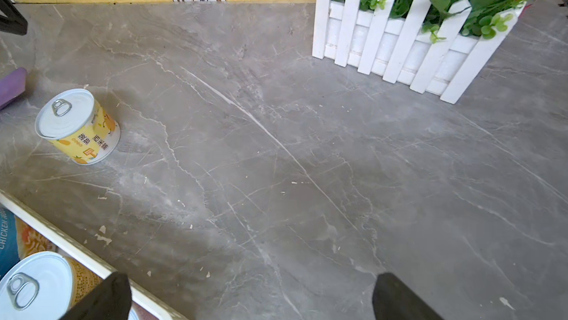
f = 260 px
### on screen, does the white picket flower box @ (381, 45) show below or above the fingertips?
above

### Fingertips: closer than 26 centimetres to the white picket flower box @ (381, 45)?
no

